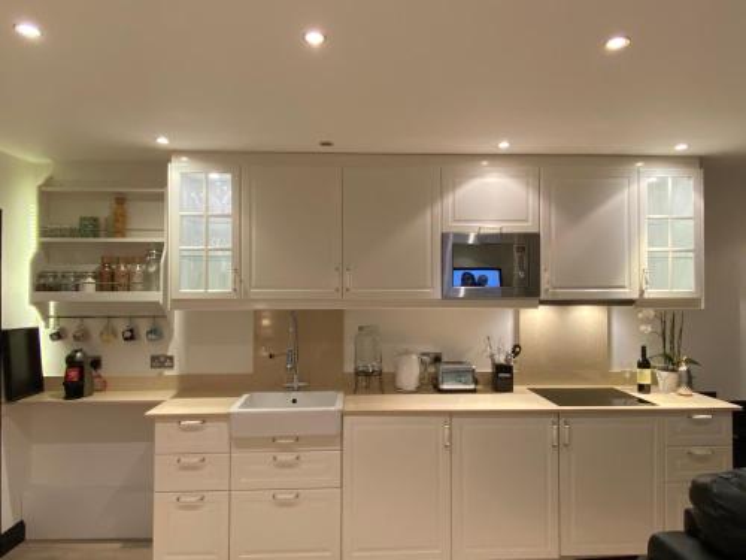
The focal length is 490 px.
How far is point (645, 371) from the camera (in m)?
3.109
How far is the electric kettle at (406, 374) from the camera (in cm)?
312.9
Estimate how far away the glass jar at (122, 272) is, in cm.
303.7
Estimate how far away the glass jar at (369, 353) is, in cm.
325.0
